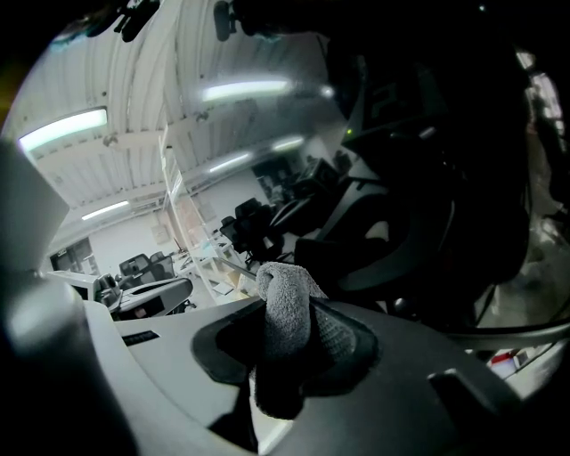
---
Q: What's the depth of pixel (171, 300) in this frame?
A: ~15.3 cm
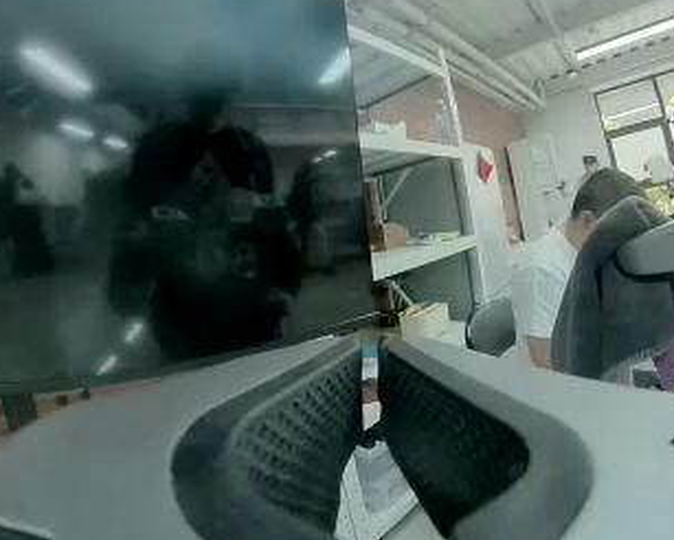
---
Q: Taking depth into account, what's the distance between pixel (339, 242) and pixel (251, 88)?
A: ~27.6 cm
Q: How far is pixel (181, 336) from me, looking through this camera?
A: ~44.4 cm
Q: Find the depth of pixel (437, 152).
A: ~138.4 cm
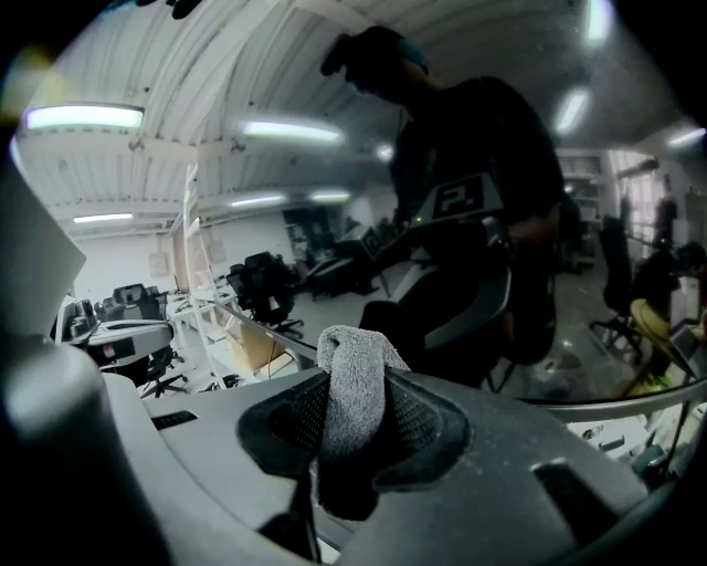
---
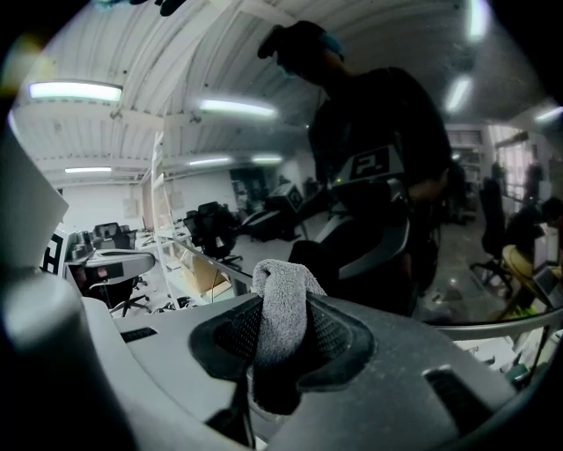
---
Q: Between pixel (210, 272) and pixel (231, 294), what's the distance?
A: ~20.8 cm
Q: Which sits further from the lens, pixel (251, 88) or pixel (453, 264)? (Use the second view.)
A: Pixel (453, 264)
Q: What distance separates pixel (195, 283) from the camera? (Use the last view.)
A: ~74.8 cm
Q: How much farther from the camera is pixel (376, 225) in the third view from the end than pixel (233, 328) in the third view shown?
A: 77.8 cm
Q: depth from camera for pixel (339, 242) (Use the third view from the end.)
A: ~53.7 cm
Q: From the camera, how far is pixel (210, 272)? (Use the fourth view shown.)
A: ~81.2 cm
